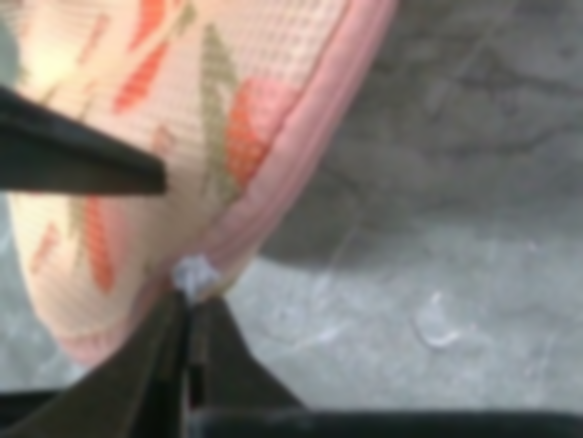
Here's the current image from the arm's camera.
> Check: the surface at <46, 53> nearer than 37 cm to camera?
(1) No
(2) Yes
(2) Yes
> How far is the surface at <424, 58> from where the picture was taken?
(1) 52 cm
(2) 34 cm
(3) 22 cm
(3) 22 cm
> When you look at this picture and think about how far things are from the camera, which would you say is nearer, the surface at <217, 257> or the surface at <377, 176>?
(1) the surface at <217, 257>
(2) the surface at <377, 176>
(1) the surface at <217, 257>
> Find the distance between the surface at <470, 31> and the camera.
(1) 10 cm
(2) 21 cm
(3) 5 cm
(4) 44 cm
(2) 21 cm
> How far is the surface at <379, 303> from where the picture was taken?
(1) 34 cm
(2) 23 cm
(2) 23 cm
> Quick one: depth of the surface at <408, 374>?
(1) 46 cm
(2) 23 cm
(2) 23 cm
